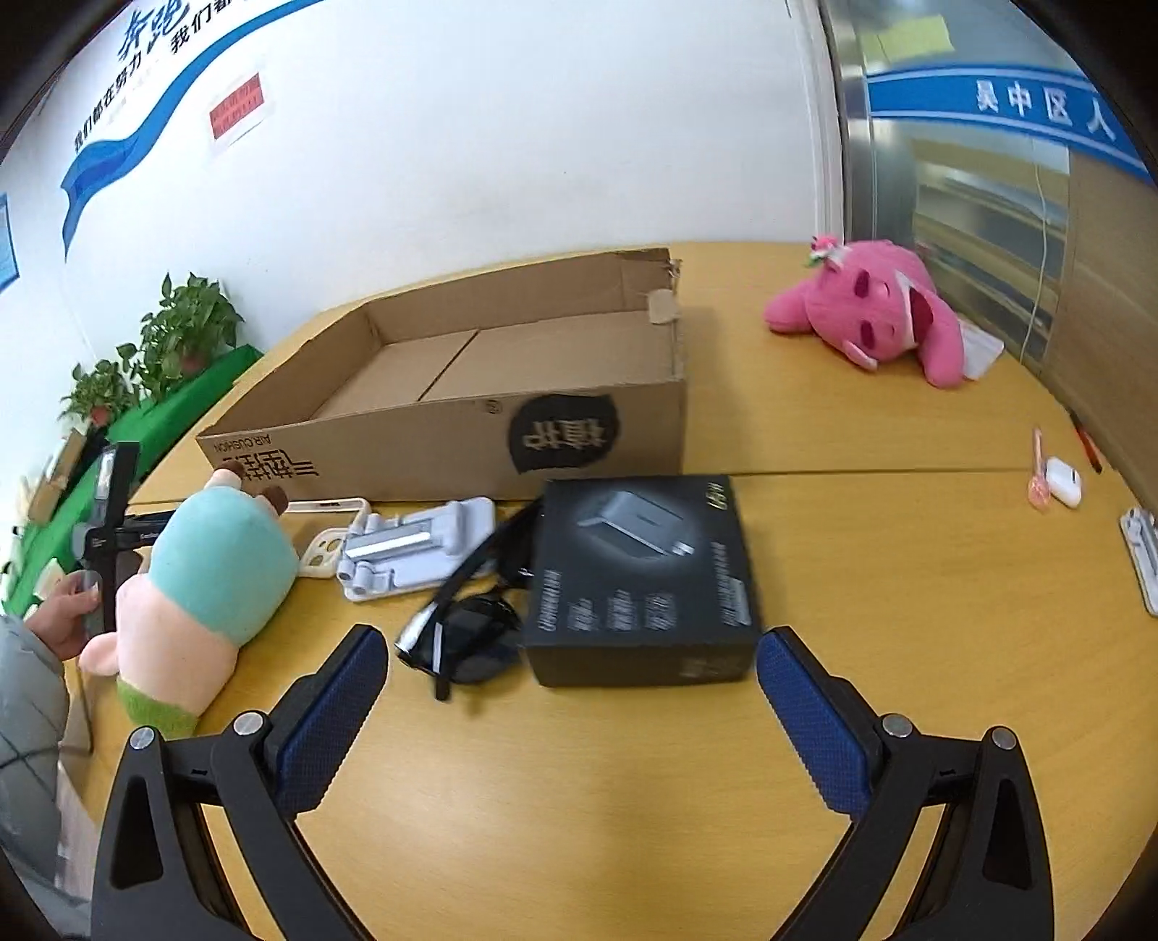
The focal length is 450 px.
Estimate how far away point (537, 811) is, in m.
0.16
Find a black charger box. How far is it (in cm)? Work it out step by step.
Pixel: (641, 586)
Opposite edges: (531, 585), (751, 578)
Span in the image = sqrt((751 - 531)^2 + (585 - 578)^2) = 220 px
Real span: about 9.6 cm
Distance = focal length * real span / span in the image = 450 * 9.6 / 220 = 19.6 cm
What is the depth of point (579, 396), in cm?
23.2
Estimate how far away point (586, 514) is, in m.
0.22
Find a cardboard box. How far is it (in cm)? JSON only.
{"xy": [416, 429], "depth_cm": 26.5}
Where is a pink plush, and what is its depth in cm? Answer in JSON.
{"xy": [870, 302], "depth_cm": 31.4}
